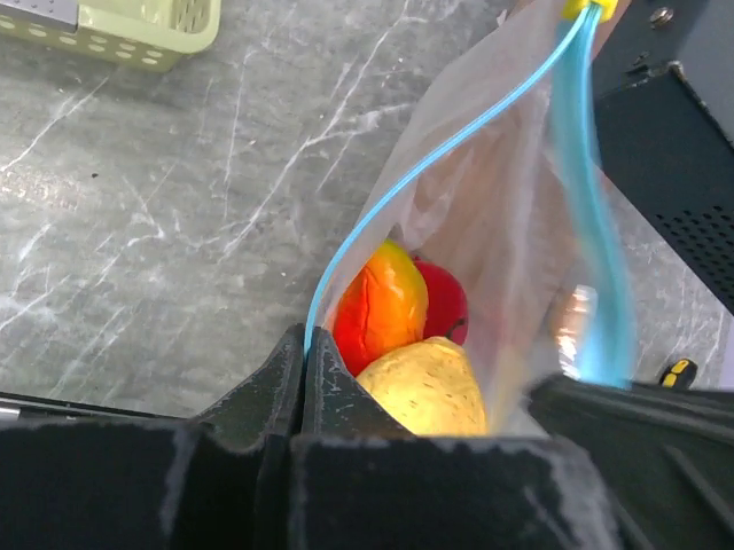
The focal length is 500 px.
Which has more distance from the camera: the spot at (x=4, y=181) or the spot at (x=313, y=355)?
The spot at (x=4, y=181).
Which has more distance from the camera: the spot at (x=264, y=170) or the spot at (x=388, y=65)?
The spot at (x=388, y=65).
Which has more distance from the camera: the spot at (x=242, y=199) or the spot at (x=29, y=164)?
The spot at (x=242, y=199).
